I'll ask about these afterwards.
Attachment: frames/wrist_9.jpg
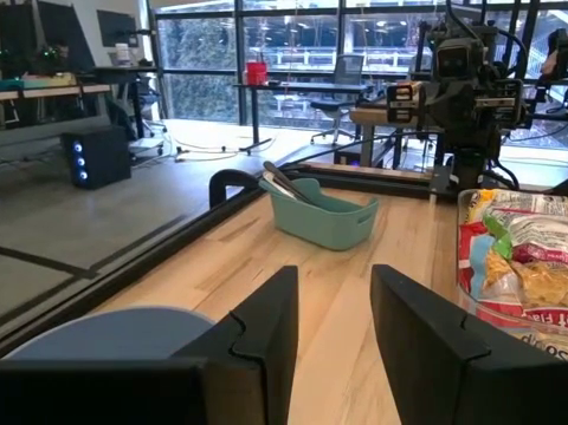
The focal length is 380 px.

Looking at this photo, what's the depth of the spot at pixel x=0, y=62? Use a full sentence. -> The spot at pixel x=0, y=62 sits 3560mm from the camera.
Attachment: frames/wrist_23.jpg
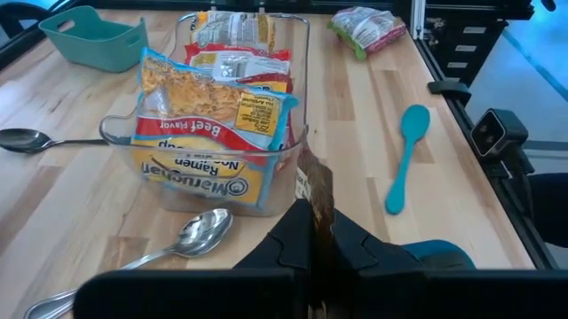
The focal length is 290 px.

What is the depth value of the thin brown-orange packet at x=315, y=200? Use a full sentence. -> The distance between the lens and the thin brown-orange packet at x=315, y=200 is 94mm.
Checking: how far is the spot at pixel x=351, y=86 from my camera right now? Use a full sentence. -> The range from the camera to the spot at pixel x=351, y=86 is 455mm.
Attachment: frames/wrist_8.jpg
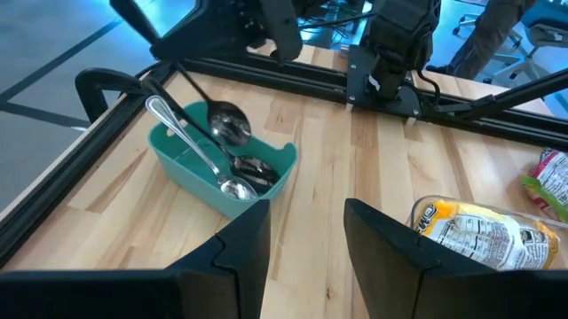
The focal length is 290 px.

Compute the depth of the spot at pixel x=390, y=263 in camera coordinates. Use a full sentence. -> The spot at pixel x=390, y=263 lies at roughly 71mm from the camera.
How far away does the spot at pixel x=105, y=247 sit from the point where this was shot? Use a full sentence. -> The range from the camera to the spot at pixel x=105, y=247 is 284mm.
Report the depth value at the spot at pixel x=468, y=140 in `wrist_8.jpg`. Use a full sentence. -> The spot at pixel x=468, y=140 in `wrist_8.jpg` lies at roughly 470mm from the camera.
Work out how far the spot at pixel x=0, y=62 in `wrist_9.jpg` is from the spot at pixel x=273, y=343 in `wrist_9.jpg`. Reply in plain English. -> Straight-line distance, the spot at pixel x=0, y=62 in `wrist_9.jpg` to the spot at pixel x=273, y=343 in `wrist_9.jpg`: 4530mm.
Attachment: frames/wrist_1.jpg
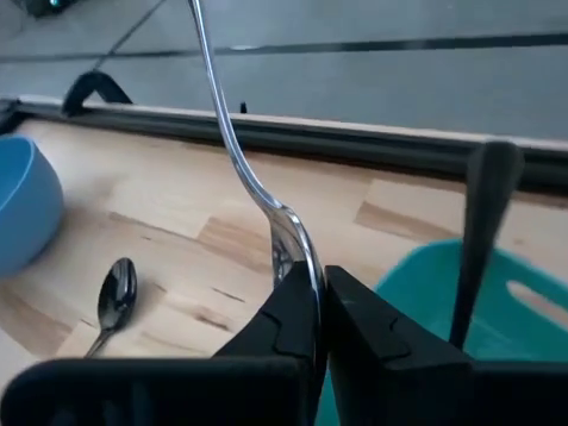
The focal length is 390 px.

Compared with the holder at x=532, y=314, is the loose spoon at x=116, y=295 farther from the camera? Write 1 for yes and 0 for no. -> 1
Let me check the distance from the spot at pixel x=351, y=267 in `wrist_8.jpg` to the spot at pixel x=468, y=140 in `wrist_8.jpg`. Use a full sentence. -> The 3D distance between the spot at pixel x=351, y=267 in `wrist_8.jpg` and the spot at pixel x=468, y=140 in `wrist_8.jpg` comes to 323mm.
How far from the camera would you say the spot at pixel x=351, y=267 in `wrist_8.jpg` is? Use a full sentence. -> The camera sees the spot at pixel x=351, y=267 in `wrist_8.jpg` at a depth of 303mm.
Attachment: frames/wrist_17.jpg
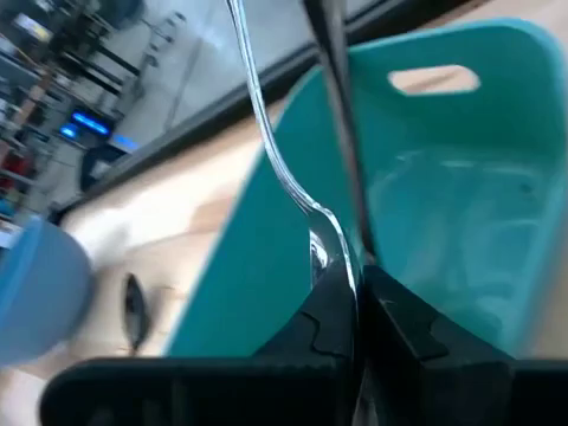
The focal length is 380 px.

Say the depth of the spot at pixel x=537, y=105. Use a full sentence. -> The depth of the spot at pixel x=537, y=105 is 104mm.
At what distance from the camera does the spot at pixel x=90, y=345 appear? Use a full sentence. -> In camera coordinates, the spot at pixel x=90, y=345 has a depth of 364mm.
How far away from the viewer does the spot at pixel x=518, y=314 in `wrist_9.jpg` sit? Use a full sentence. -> Judging by eye, the spot at pixel x=518, y=314 in `wrist_9.jpg` is 228mm from the camera.
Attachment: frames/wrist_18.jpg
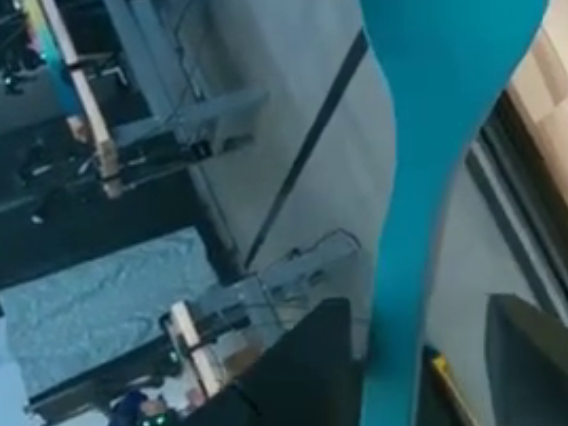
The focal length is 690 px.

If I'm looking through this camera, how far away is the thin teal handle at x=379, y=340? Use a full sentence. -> The estimated depth of the thin teal handle at x=379, y=340 from the camera is 102mm.
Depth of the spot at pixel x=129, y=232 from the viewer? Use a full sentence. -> From the lens, the spot at pixel x=129, y=232 is about 4346mm away.
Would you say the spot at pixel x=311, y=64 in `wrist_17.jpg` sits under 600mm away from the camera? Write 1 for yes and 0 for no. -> 1
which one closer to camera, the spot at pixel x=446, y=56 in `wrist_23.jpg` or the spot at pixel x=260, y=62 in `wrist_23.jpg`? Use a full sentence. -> Comparing the spot at pixel x=446, y=56 in `wrist_23.jpg` and the spot at pixel x=260, y=62 in `wrist_23.jpg`, the smaller distance from the camera belongs to the spot at pixel x=260, y=62 in `wrist_23.jpg`.
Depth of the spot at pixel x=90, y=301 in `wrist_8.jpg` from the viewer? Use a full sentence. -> The distance between the camera and the spot at pixel x=90, y=301 in `wrist_8.jpg` comes out to 35mm.
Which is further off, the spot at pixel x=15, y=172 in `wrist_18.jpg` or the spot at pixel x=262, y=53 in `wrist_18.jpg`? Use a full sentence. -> Between the spot at pixel x=15, y=172 in `wrist_18.jpg` and the spot at pixel x=262, y=53 in `wrist_18.jpg`, the one lying at greater depth is the spot at pixel x=15, y=172 in `wrist_18.jpg`.
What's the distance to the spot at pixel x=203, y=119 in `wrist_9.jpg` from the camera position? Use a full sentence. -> Seen from the camera, the spot at pixel x=203, y=119 in `wrist_9.jpg` lies at a depth of 5424mm.
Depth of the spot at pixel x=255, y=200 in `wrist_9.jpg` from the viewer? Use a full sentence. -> In camera coordinates, the spot at pixel x=255, y=200 in `wrist_9.jpg` has a depth of 707mm.
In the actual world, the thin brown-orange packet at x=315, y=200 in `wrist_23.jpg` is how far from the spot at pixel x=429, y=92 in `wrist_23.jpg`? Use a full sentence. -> The thin brown-orange packet at x=315, y=200 in `wrist_23.jpg` and the spot at pixel x=429, y=92 in `wrist_23.jpg` are 430mm apart.
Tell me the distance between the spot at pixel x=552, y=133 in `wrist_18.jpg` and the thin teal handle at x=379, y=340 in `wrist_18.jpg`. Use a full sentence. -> The estimated distance from the thin teal handle at x=379, y=340 in `wrist_18.jpg` to the spot at pixel x=552, y=133 in `wrist_18.jpg` is 282mm.
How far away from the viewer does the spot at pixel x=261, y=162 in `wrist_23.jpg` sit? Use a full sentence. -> Measured from the camera, the spot at pixel x=261, y=162 in `wrist_23.jpg` is 263mm away.
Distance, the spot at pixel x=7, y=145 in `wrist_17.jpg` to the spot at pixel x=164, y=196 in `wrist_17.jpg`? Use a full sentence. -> A string stretched from the spot at pixel x=7, y=145 in `wrist_17.jpg` to the spot at pixel x=164, y=196 in `wrist_17.jpg` would measure 5052mm.
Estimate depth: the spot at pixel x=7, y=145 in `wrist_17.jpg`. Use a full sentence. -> Measured from the camera, the spot at pixel x=7, y=145 in `wrist_17.jpg` is 4477mm away.
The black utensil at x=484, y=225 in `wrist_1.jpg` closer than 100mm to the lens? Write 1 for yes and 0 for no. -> 0
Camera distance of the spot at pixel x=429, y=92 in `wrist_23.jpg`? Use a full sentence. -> In camera coordinates, the spot at pixel x=429, y=92 in `wrist_23.jpg` has a depth of 446mm.
